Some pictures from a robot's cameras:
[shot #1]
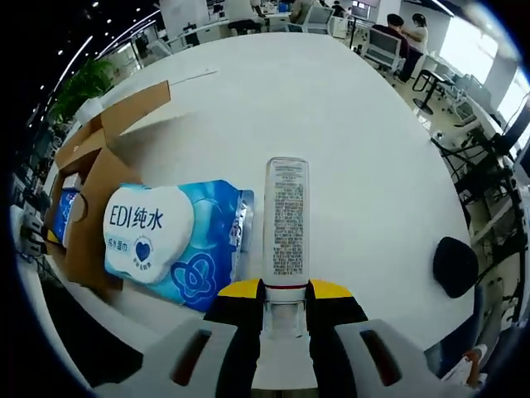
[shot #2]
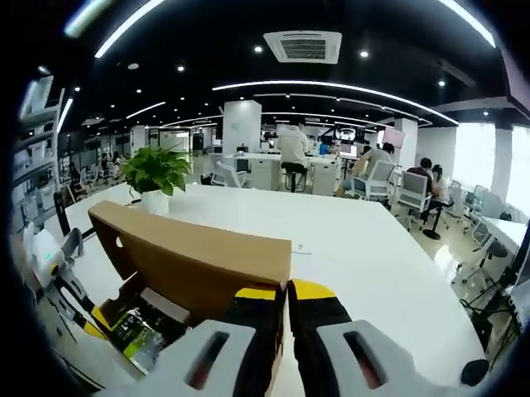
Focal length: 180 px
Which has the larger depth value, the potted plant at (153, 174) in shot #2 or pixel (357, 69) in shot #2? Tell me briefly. That would be pixel (357, 69) in shot #2.
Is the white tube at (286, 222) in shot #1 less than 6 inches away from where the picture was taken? Yes.
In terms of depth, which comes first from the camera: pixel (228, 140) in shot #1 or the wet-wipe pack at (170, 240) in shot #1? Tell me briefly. The wet-wipe pack at (170, 240) in shot #1 is nearer the lens.
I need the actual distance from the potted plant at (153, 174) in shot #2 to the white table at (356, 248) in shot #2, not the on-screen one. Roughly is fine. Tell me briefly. I'd say 32 inches.
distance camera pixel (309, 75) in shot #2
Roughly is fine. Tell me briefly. 120 inches from the camera.
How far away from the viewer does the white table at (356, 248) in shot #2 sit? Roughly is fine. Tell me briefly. The camera is 21 inches from the white table at (356, 248) in shot #2.
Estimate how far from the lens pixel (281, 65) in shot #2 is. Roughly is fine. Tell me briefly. I'd say 106 inches.
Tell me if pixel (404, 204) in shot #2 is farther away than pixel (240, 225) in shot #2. Yes.
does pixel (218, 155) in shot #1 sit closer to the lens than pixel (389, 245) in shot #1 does No.
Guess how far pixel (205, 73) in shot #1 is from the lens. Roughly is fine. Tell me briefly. Roughly 13 inches.
